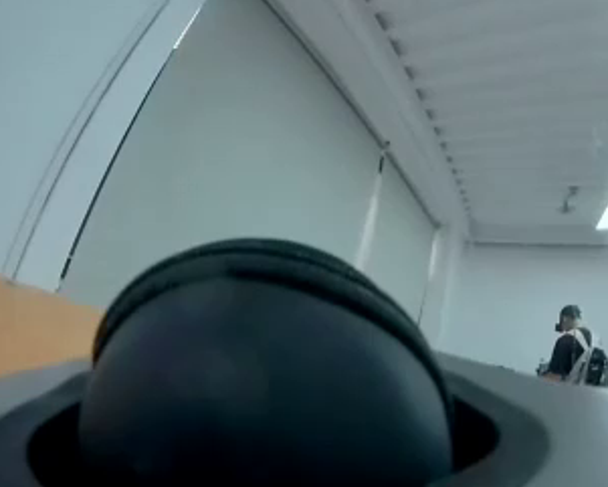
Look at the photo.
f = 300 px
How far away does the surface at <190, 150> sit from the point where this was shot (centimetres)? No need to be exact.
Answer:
99
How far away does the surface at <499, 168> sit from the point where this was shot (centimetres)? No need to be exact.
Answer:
279
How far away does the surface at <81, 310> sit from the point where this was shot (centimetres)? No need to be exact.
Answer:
58
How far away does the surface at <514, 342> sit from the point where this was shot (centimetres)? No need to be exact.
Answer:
325
